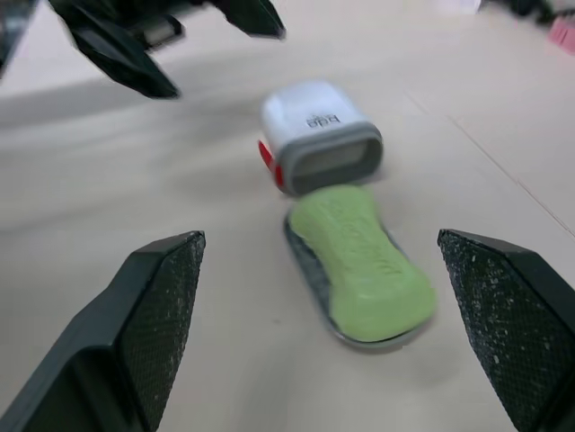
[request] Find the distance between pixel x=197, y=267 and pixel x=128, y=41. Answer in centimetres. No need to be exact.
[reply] ~17 centimetres
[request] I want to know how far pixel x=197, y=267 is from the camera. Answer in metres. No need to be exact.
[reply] ~0.10 metres
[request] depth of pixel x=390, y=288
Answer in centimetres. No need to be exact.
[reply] ~16 centimetres
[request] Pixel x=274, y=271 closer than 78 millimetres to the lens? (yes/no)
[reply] no
